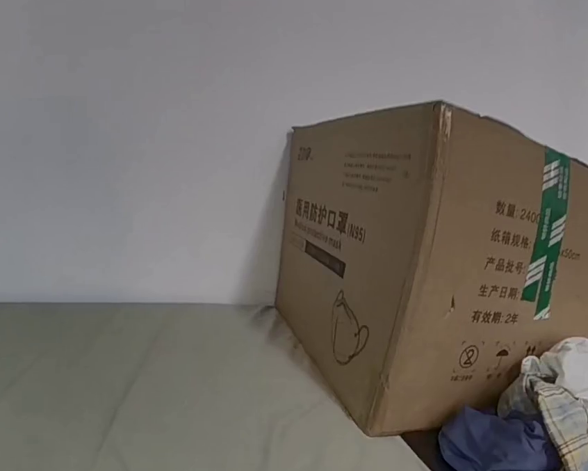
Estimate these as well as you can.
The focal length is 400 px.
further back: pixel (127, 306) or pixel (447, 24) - Pixel (447, 24).
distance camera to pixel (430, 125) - 50 cm.
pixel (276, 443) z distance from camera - 50 cm.
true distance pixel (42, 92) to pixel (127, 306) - 61 cm.
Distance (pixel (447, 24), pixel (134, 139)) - 103 cm.
